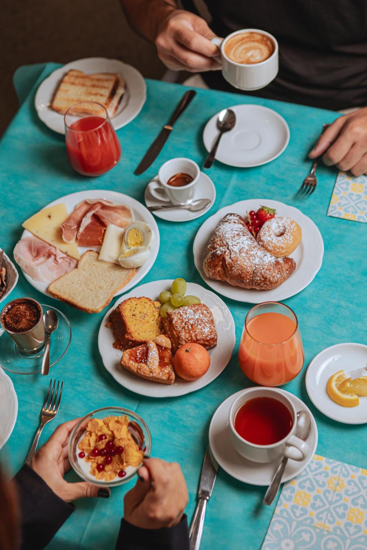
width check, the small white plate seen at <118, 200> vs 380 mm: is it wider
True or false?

False.

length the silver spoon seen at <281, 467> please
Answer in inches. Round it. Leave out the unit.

5

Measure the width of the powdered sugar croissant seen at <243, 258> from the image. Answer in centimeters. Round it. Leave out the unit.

8

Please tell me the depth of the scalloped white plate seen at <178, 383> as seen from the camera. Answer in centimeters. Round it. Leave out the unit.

104

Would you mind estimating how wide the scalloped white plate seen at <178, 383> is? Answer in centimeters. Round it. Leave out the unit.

19

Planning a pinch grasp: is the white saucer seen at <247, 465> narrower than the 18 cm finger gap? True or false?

True.

